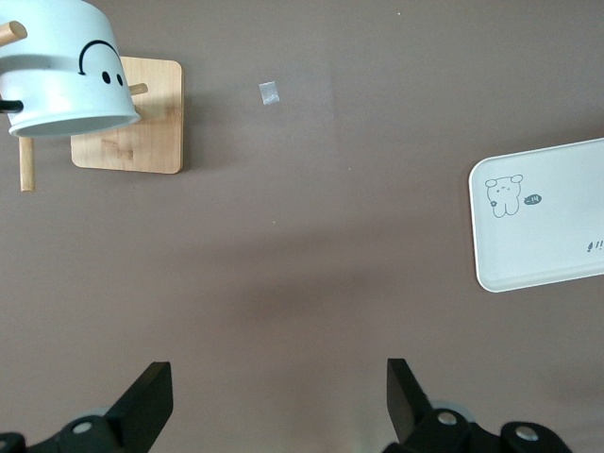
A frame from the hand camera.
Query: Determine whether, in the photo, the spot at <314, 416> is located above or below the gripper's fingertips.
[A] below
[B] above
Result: [A]
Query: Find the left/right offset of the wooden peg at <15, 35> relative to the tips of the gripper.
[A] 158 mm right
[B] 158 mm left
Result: [B]
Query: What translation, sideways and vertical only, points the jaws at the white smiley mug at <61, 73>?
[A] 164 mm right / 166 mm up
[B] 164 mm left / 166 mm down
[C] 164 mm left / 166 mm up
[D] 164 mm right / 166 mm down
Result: [C]
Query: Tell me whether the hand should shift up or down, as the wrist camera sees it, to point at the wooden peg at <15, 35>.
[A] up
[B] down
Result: [A]
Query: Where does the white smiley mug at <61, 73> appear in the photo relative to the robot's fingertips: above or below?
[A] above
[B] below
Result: [A]
